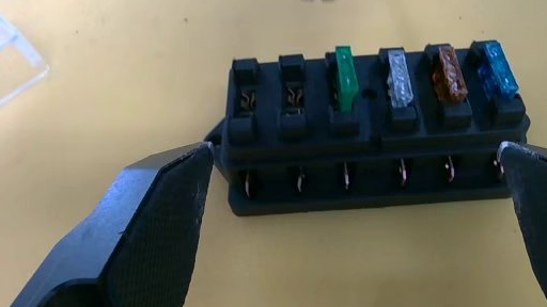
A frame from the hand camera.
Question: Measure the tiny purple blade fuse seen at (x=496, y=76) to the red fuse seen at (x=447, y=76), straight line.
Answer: 1.5 cm.

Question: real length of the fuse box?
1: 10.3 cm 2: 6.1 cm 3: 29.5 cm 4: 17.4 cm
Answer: 1

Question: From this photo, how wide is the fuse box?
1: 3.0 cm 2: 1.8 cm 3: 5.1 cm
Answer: 3

